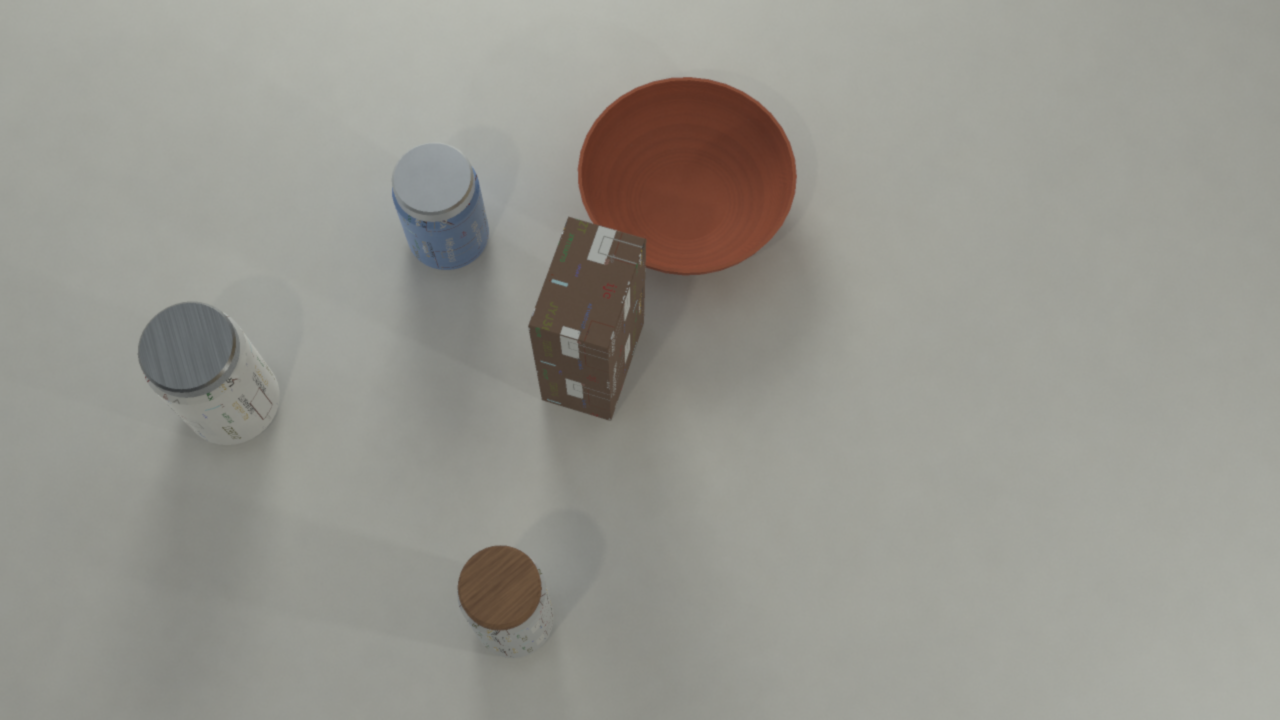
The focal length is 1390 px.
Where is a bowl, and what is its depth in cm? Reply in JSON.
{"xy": [689, 173], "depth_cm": 117.3}
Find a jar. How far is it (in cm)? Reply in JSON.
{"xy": [505, 601], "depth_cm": 92.1}
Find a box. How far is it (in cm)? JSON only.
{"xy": [589, 317], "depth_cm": 95.6}
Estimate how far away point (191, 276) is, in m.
1.142
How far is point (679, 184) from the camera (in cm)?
116.9
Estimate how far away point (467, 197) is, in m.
1.056
